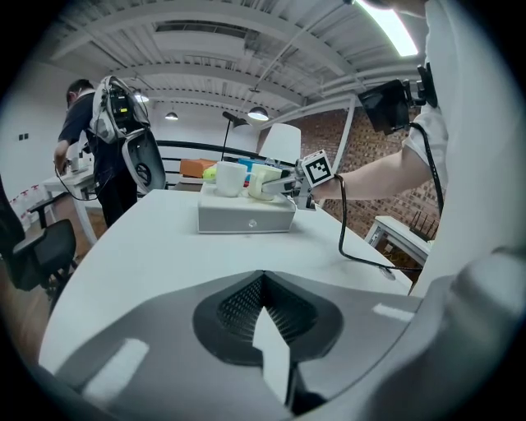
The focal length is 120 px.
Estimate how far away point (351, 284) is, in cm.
20.8
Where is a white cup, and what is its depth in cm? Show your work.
Position in the image: (231, 174)
Edge pixels: (216, 178), (244, 181)
Apparent size = √((244 - 216)² + (181 - 178)²) = 28 px
Actual size ≈ 6.9 cm
Distance = focal length × actual size / apparent size = 120 × 6.9 / 28 = 29.6 cm
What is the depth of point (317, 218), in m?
0.51
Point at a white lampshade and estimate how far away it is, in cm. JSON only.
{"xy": [282, 145], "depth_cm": 52.0}
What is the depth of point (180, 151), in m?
3.87
